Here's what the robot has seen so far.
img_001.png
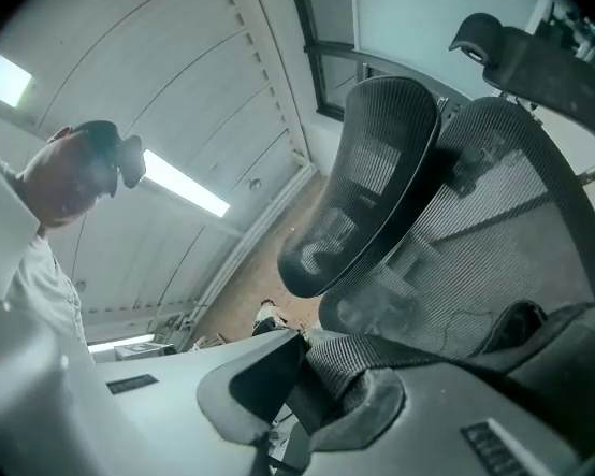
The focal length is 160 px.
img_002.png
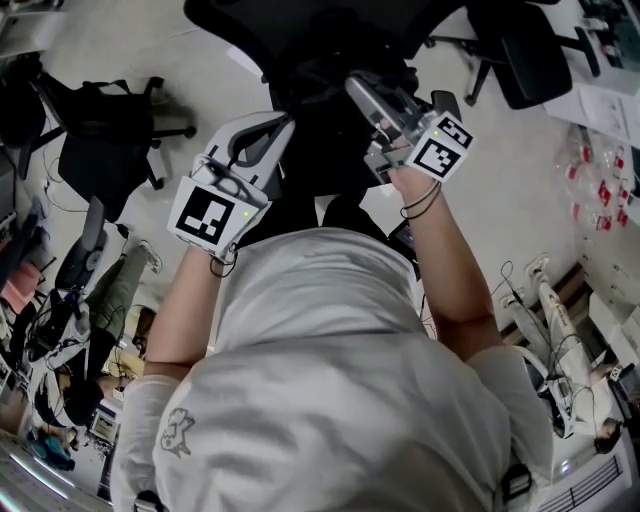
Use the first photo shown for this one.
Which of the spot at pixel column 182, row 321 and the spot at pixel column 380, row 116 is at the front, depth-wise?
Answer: the spot at pixel column 380, row 116
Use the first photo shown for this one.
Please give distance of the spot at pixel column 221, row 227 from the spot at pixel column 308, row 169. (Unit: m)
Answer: 1.81 m
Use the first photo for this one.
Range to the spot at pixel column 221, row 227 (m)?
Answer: 2.39 m
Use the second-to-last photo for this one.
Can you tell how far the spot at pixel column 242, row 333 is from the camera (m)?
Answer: 2.82 m
